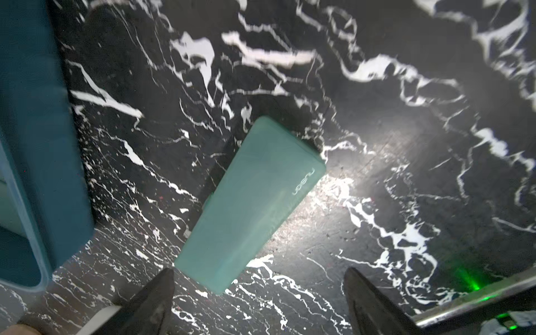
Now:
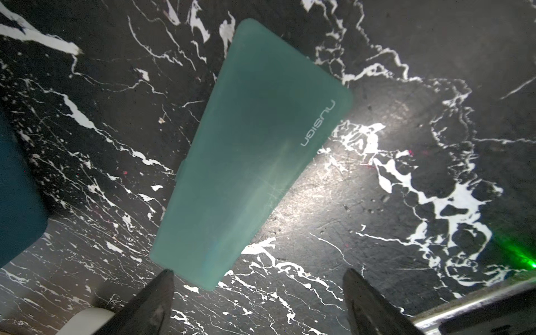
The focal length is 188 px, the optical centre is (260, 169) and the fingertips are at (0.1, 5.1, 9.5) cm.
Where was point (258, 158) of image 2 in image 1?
[262, 201]
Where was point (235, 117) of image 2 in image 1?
[248, 173]
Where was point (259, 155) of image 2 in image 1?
[263, 198]
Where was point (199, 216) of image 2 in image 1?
[217, 236]
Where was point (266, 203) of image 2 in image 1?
[266, 230]
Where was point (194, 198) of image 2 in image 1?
[215, 223]
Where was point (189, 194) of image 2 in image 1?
[212, 220]
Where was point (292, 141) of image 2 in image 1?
[286, 191]
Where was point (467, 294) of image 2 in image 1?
[426, 311]
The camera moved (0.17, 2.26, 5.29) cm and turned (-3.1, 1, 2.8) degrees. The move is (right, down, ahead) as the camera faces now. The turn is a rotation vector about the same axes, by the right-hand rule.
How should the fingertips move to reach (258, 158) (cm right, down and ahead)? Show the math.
In image 1: (262, 201)
Lens distortion: small, but non-square pixels can throw off triangulation
Estimated depth ≈ 11.8 cm
Right of the camera = (x - centre x) × depth / focal length = (258 - 260) × 11.8 / 188 = -0.1 cm
Down from the camera = (y - centre y) × depth / focal length = (158 - 169) × 11.8 / 188 = -0.7 cm
From the fingertips = (right, down, depth) - fingertips = (-0.1, -0.7, 11.8) - (0.1, 5.1, 9.5) = (-0.2, -5.8, 2.3) cm
Between the fingers? no
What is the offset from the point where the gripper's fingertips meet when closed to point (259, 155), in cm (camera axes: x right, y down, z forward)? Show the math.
In image 1: (263, 198)
Lens distortion: small, but non-square pixels can throw off triangulation
Estimated depth ≈ 11.7 cm
Right of the camera = (x - centre x) × depth / focal length = (259 - 260) × 11.7 / 188 = -0.1 cm
Down from the camera = (y - centre y) × depth / focal length = (155 - 169) × 11.7 / 188 = -0.9 cm
From the fingertips = (right, down, depth) - fingertips = (-0.1, -0.9, 11.7) - (0.1, 5.1, 9.5) = (-0.2, -6.0, 2.2) cm
Between the fingers? no
